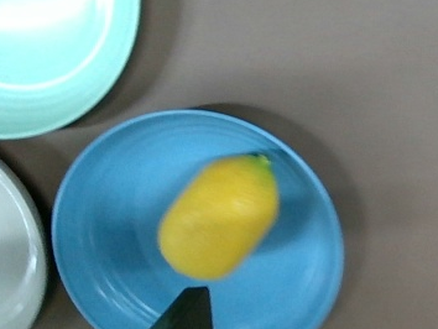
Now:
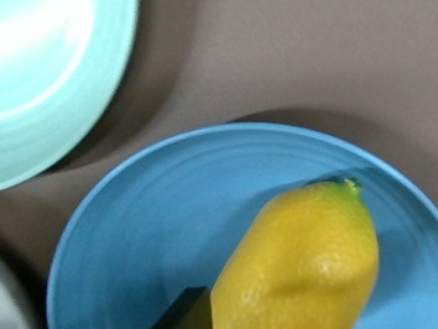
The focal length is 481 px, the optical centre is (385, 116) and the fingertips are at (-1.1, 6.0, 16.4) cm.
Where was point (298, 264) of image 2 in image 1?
[219, 202]
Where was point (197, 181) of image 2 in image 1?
[163, 145]
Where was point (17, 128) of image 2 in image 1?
[47, 95]
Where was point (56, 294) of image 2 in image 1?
[58, 217]
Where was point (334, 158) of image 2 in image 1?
[258, 140]
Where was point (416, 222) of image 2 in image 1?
[309, 190]
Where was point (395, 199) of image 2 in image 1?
[296, 173]
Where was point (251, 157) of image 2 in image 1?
[202, 133]
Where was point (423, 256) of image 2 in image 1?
[312, 213]
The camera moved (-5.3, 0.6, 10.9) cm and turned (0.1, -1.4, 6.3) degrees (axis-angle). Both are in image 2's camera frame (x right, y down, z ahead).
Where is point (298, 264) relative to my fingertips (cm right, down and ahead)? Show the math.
Same point in image 1: (219, 202)
Lens distortion: small
Without the rotation = (219, 202) rotated by (-0.1, 1.4, -6.3) degrees = (242, 219)
Disparity in x = 242 - 298 = -56 px
Pixels from centre = 242 - 385 = -143 px
Depth = (focal length * move right - pixels from centre * move ahead) / disparity = (481 * (-5.3) - (-143) * 10.9) / (-56) = (-2549.3 - (-1558.7)) / (-56) = -990.6 / (-56) = 17.7 cm
Right of the camera = (x - centre x) * depth / focal length = (298 - 385) * 17.7 / 481 = -3.2 cm
Down from the camera = (y - centre y) * depth / focal length = (264 - 116) * 17.7 / 481 = 5.4 cm
From the fingertips = (right, down, depth) - fingertips = (-3.2, 5.4, 17.7) - (-1.1, 6.0, 16.4) = (-2.1, -0.6, 1.3) cm
Is that point where the fingertips would close? maybe
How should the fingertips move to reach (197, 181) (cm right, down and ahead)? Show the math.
Same point in image 1: (163, 145)
Lens distortion: small
Without the rotation = (163, 145) rotated by (-0.1, 1.4, -6.3) degrees = (182, 169)
Disparity in x = 182 - 197 = -15 px
Pixels from centre = 182 - 385 = -203 px
Depth = (focal length * move right - pixels from centre * move ahead) / disparity = (481 * (-5.3) - (-203) * 10.9) / (-15) = (-2549.3 - (-2212.7)) / (-15) = -336.6 / (-15) = 22.4 cm
Right of the camera = (x - centre x) * depth / focal length = (197 - 385) * 22.4 / 481 = -8.8 cm
Down from the camera = (y - centre y) * depth / focal length = (181 - 116) * 22.4 / 481 = 3.0 cm
From the fingertips = (right, down, depth) - fingertips = (-8.8, 3.0, 22.4) - (-1.1, 6.0, 16.4) = (-7.7, -3.0, 6.0) cm
Is that point where the fingertips would close? no
